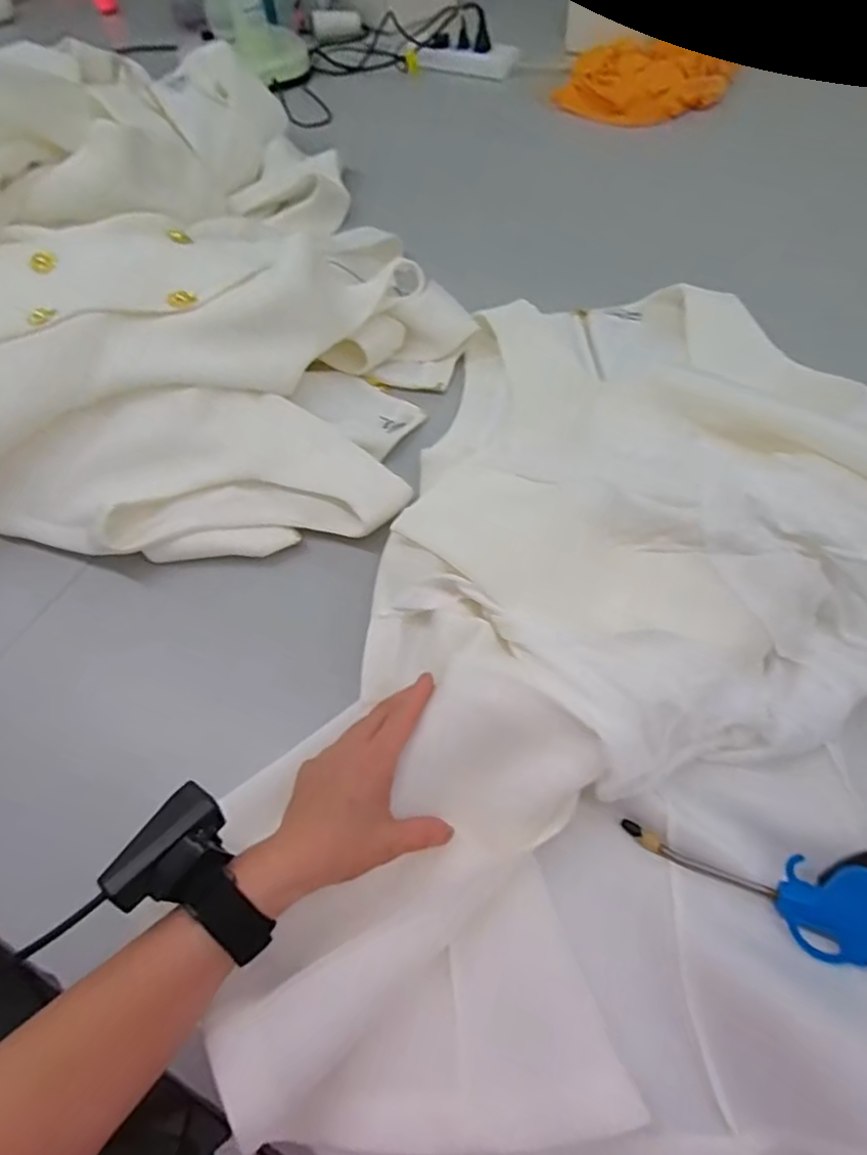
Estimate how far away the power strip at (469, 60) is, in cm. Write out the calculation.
Edges: (417, 62), (517, 62)
Actual size ≈ 19.8 cm
Size in the image = 517 - 417 = 100 px
Focal length ≈ 630 px
Distance = focal length × actual size / size in the image = 630 × 19.8 / 100 = 124.7 cm
